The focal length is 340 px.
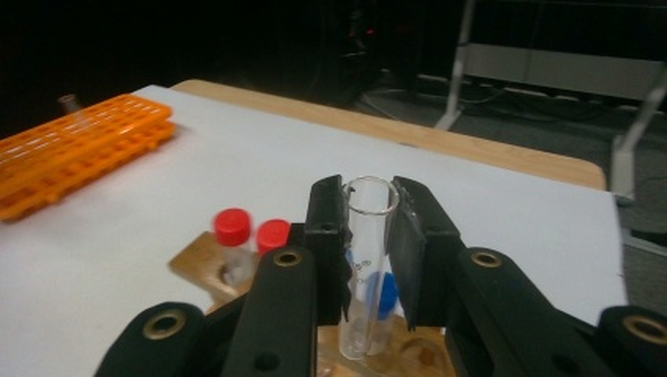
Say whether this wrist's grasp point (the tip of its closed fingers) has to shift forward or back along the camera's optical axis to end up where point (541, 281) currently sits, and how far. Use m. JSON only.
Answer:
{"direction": "forward", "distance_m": 0.181}

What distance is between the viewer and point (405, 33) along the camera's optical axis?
1776mm

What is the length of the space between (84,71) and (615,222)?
1475mm

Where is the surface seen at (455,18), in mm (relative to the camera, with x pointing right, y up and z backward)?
(658, 914, -1811)

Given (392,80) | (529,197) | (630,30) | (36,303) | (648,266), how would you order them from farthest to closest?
(392,80) > (630,30) > (648,266) > (529,197) > (36,303)

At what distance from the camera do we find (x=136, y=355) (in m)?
0.051

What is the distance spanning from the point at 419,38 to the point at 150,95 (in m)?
1.321

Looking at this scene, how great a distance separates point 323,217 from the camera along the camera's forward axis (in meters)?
0.081

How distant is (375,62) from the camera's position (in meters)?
2.136

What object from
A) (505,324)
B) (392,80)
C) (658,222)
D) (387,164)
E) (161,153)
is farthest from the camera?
(392,80)

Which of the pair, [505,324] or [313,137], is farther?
[313,137]

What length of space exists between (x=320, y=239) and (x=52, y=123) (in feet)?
1.870

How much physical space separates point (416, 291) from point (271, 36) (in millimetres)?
1720

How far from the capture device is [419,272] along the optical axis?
0.251 feet

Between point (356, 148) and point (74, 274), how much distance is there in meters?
0.347

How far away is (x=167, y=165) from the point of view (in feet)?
1.524

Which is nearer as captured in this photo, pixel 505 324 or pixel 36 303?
pixel 505 324

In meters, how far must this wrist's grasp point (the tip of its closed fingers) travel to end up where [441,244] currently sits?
0.042

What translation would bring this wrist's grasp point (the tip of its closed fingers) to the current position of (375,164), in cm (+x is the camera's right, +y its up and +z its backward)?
(4.7, 4.0, -33.1)

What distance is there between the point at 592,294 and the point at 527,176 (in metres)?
0.164

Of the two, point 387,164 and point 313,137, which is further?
point 313,137

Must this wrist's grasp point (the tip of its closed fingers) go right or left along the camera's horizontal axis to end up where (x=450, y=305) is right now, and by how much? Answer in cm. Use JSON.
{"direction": "right", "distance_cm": 1.7}

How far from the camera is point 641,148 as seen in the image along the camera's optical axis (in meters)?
1.484

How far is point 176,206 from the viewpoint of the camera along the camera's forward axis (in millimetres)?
397

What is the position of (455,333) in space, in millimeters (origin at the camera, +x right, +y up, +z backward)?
(27, -31, -74)

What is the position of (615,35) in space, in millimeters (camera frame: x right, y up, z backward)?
(1243, 674, -1485)

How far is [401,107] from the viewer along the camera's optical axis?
1.908 meters
